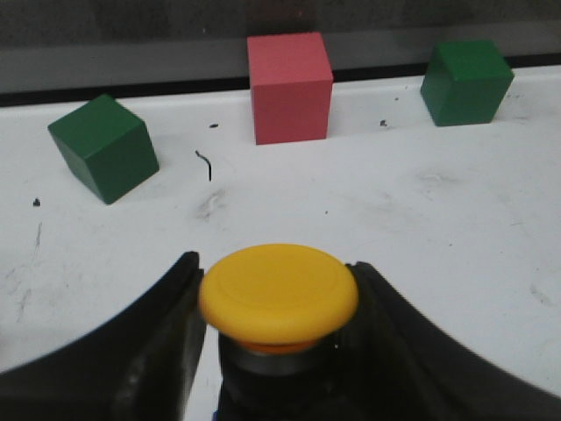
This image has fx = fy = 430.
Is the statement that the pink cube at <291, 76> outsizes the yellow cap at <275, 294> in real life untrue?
no
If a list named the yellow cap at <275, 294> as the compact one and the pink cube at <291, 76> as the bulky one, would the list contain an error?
no
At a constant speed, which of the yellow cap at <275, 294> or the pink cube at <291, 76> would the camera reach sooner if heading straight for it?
the yellow cap
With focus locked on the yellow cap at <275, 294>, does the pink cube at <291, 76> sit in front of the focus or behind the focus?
behind the focus
